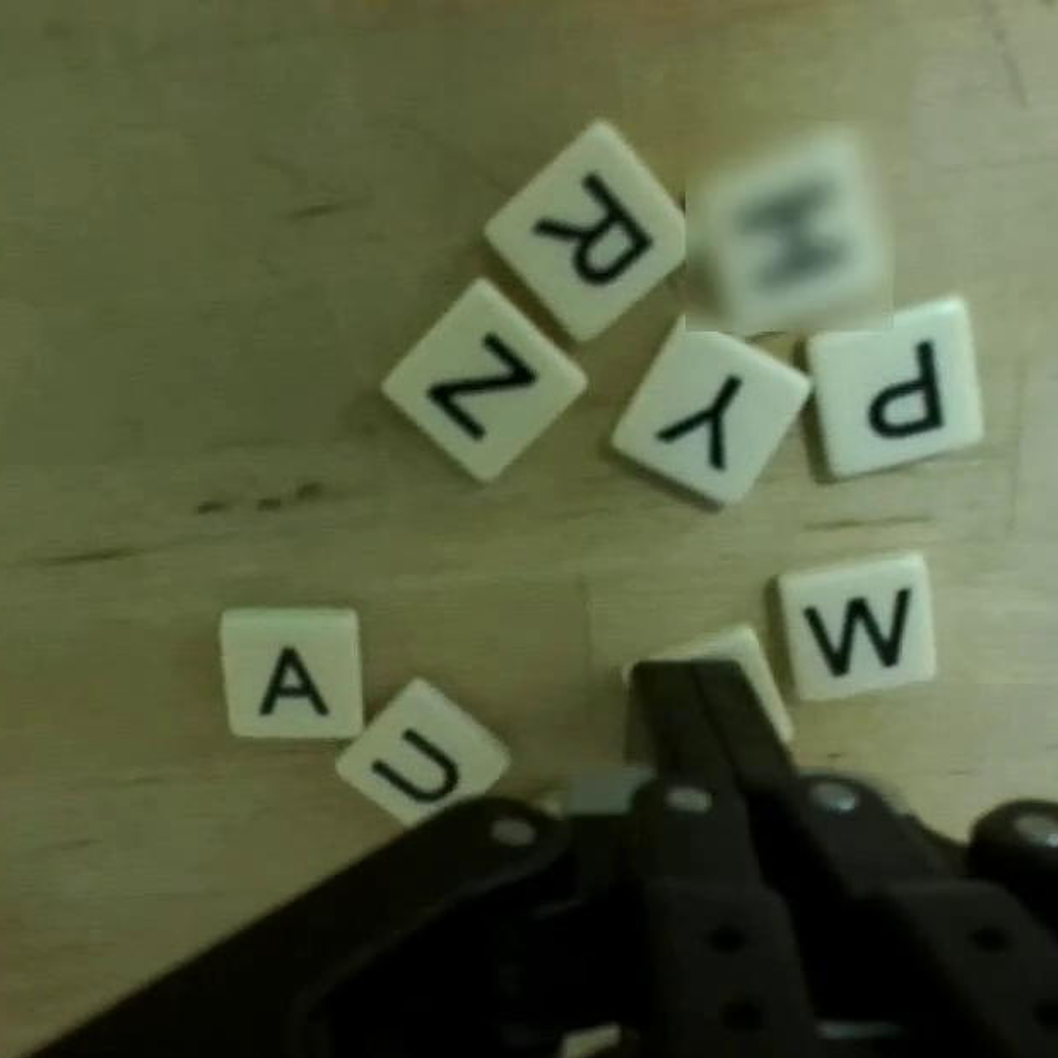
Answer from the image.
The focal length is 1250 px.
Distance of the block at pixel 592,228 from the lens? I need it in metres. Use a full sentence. Seen from the camera, the block at pixel 592,228 lies at a depth of 0.145 metres.
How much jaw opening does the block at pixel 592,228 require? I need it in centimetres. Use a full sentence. A grasp on the block at pixel 592,228 requires a jaw opening of about 1.9 centimetres.
